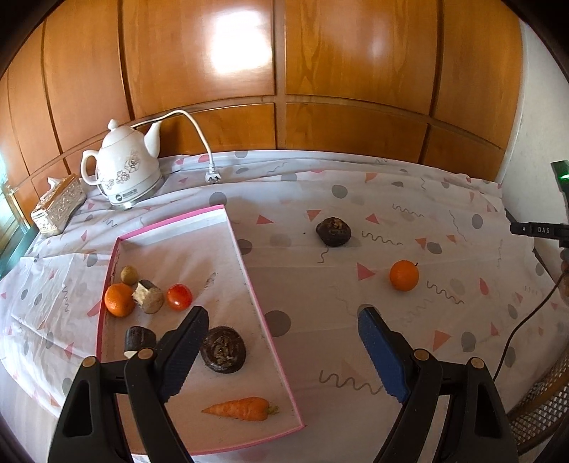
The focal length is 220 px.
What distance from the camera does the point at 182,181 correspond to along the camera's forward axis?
439 millimetres

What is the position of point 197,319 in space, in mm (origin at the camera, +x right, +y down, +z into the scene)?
(-41, 34, 95)

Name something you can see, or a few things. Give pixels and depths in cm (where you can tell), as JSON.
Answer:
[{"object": "dark round fruit", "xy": [222, 349], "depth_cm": 17.0}, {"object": "tissue box", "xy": [59, 204]}, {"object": "carrot", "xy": [240, 409], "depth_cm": 13.8}, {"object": "white teapot", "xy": [124, 171], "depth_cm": 33.7}, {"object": "pink-rimmed tray", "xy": [242, 271]}, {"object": "tomato", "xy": [179, 296], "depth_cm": 21.1}]

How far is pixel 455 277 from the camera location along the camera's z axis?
255 mm

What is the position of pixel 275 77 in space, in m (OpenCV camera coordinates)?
(-0.015, -0.366, 0.365)

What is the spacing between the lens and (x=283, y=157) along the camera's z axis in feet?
1.544

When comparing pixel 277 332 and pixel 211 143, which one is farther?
pixel 211 143

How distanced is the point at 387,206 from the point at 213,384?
15.44 inches

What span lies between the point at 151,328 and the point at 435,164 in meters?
0.720

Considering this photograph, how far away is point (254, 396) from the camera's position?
0.160 metres

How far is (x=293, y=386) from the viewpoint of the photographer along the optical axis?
170 millimetres

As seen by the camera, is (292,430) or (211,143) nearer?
(292,430)

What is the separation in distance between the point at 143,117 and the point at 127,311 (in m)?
0.486

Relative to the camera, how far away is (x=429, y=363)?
0.061 meters

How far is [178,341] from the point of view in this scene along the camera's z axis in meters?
0.077

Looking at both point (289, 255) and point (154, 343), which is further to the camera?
point (289, 255)

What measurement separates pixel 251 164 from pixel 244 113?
12.5 cm

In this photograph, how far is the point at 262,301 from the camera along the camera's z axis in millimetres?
237
